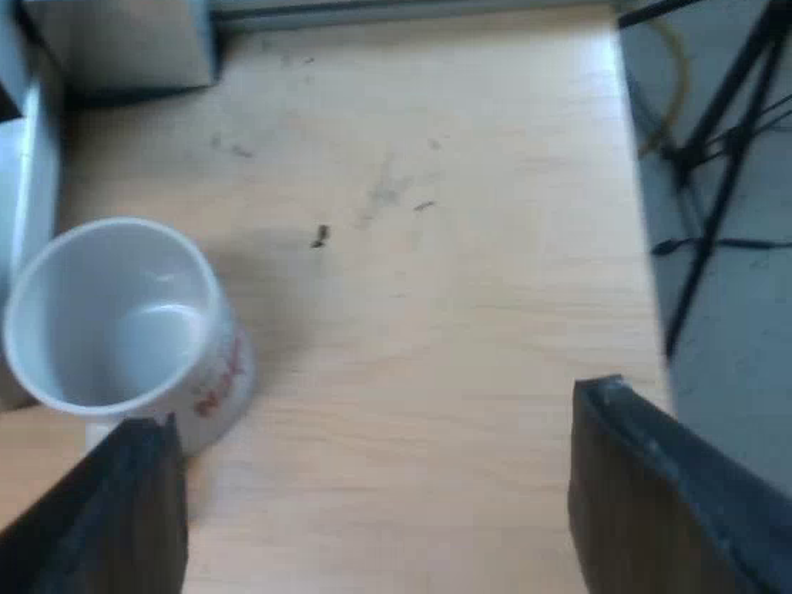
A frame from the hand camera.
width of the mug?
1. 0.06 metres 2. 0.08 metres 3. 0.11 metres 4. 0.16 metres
2.
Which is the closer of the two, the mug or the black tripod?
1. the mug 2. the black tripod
1.
